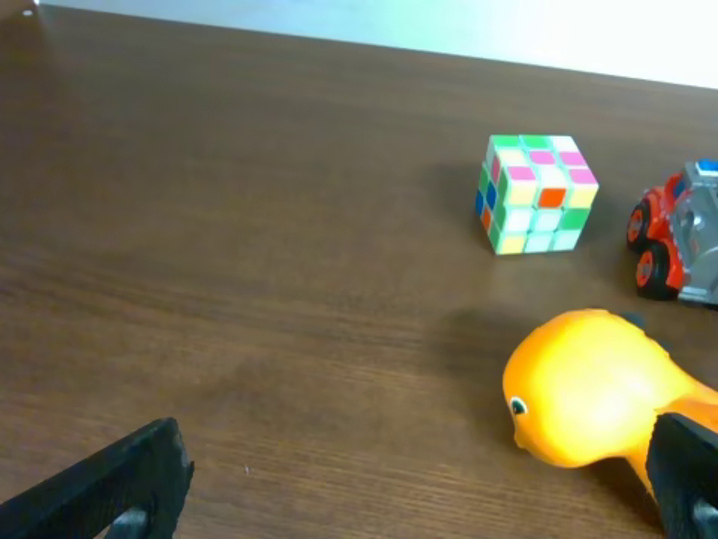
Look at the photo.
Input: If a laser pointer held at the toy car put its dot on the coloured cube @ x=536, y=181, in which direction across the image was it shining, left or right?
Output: left
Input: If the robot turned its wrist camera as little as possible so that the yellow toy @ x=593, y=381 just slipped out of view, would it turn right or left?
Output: left
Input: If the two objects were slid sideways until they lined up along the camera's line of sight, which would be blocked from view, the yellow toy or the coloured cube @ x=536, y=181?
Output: the coloured cube
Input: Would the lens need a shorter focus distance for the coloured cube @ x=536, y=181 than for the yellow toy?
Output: no
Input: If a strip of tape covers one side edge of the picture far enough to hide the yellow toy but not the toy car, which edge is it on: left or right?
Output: left
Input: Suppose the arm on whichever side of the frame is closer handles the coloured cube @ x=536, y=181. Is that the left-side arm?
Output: no
